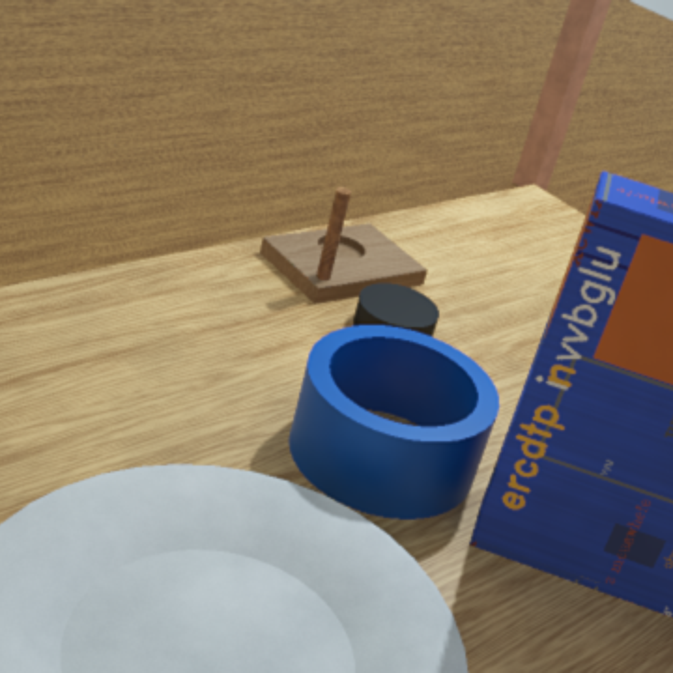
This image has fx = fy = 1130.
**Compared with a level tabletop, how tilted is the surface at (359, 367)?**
about 90°

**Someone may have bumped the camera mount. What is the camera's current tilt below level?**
about 31°

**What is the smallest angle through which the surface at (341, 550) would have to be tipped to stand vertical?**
about 78°

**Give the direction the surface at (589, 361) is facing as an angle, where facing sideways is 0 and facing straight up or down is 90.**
about 0°

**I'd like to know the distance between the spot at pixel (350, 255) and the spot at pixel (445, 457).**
about 25.2 centimetres

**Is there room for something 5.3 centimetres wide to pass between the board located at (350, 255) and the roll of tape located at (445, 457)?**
yes

